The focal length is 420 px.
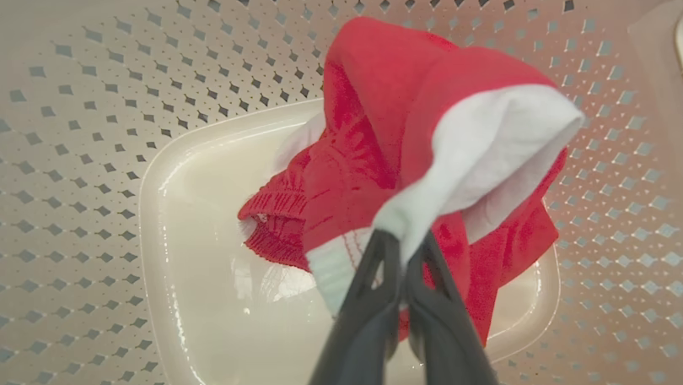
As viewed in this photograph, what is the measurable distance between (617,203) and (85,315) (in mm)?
238

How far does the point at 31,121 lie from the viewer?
184 mm

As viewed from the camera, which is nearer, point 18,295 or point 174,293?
point 18,295

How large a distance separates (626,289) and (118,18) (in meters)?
0.228

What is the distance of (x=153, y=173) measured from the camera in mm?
252

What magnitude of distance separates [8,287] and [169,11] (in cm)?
12.2

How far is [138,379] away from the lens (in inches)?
8.78

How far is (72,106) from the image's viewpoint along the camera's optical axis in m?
0.195

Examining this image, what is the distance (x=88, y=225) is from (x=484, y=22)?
0.212 metres

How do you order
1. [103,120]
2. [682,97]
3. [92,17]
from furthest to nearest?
[103,120] → [92,17] → [682,97]

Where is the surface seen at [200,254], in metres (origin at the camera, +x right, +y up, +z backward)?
(-0.078, -0.035, -0.251)

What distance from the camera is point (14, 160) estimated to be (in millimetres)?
183

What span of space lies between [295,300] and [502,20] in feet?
0.601

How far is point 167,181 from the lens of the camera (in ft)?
0.841

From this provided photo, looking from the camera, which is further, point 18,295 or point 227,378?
point 227,378

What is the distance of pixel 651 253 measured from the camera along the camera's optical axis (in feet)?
0.460

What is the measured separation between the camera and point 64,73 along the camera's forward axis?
0.181m

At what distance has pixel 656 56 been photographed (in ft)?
0.398

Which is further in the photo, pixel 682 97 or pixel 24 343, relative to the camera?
pixel 24 343

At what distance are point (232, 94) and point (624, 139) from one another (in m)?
0.192

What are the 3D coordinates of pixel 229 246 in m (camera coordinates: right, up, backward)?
(-0.062, -0.031, -0.251)

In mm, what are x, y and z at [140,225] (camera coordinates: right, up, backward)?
(-109, -18, -248)

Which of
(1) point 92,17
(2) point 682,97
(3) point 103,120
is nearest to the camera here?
(2) point 682,97
